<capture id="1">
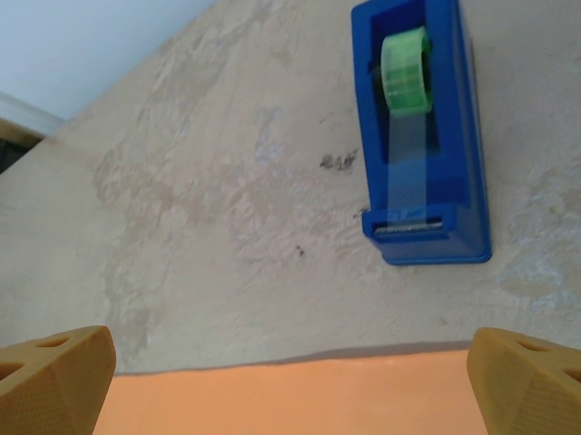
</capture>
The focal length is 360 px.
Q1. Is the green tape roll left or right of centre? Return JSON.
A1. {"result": "right"}

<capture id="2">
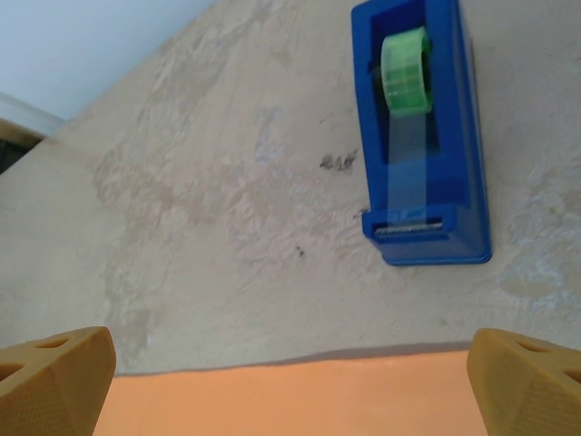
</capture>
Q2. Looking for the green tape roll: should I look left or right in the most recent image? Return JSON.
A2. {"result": "right"}

